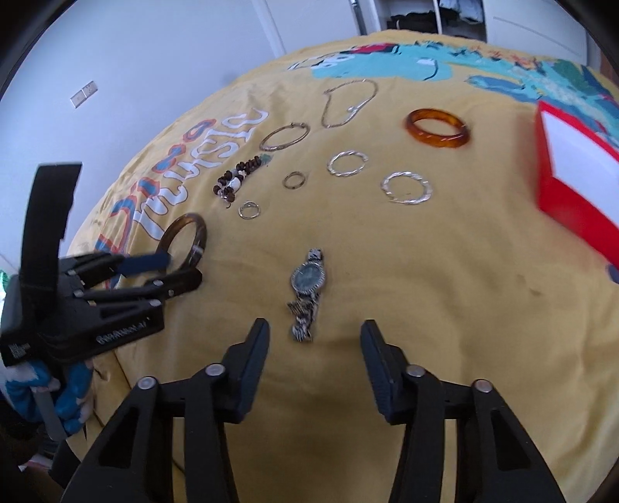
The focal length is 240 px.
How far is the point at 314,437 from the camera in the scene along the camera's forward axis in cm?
10.3

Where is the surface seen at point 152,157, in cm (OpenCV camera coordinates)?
(-39.7, -26.0, 44.1)

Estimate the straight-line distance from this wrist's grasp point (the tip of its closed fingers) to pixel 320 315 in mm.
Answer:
13

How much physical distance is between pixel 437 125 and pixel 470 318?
219 millimetres

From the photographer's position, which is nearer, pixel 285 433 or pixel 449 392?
pixel 449 392

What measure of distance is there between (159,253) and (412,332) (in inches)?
8.47

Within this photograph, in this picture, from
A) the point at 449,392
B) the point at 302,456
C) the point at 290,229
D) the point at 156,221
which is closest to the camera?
the point at 449,392

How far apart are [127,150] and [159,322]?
1.539m

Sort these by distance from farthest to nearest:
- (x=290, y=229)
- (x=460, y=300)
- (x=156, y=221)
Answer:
(x=156, y=221) > (x=290, y=229) > (x=460, y=300)

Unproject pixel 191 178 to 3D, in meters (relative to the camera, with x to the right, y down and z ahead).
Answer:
(-0.164, -0.114, 0.274)

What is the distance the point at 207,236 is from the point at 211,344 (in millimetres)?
104

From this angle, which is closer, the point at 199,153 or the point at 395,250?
the point at 395,250

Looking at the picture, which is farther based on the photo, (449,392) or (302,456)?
(302,456)

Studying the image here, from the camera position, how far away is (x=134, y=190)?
13.49 inches

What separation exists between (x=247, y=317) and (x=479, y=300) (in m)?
0.147

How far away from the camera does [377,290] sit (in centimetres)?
14.0

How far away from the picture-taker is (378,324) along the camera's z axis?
0.129 m

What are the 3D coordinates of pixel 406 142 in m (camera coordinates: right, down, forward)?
(0.094, -0.124, 0.209)

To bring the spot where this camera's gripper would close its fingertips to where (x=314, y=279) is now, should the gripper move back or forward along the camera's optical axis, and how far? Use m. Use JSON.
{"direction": "forward", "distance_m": 0.025}

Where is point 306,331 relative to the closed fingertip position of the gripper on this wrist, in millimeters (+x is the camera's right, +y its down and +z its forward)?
(-6, 4, 8)

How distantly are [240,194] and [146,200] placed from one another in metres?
0.188

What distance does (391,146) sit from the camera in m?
0.211

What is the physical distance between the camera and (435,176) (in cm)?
17.6

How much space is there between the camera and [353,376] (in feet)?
0.385

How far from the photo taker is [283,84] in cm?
41.8

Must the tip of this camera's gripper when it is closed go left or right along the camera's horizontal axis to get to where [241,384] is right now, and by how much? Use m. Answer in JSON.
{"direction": "left", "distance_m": 0.025}

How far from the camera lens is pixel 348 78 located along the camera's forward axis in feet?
1.135
